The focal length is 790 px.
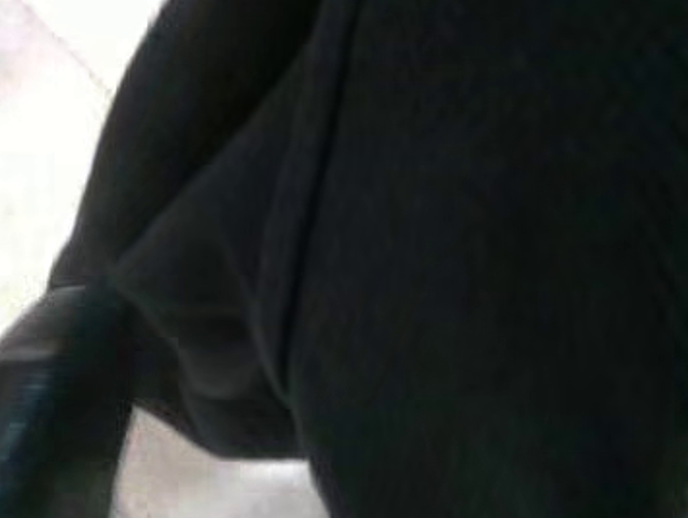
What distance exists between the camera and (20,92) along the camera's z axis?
729mm

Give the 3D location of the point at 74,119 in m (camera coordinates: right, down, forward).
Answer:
(-0.257, -0.133, 0.740)

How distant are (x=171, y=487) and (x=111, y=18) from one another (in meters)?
0.469

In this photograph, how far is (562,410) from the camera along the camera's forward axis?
0.210 ft

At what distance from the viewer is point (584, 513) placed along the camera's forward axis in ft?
0.212

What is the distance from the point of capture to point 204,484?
0.652m

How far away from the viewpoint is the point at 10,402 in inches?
2.63

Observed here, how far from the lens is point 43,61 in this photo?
0.750 metres

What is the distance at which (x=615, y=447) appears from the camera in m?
0.063

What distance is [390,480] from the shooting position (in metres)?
0.073

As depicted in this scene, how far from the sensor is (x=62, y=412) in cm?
7.0

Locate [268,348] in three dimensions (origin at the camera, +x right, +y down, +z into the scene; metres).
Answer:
(-0.008, 0.009, 0.082)

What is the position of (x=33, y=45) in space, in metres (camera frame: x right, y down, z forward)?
(-0.302, -0.208, 0.752)
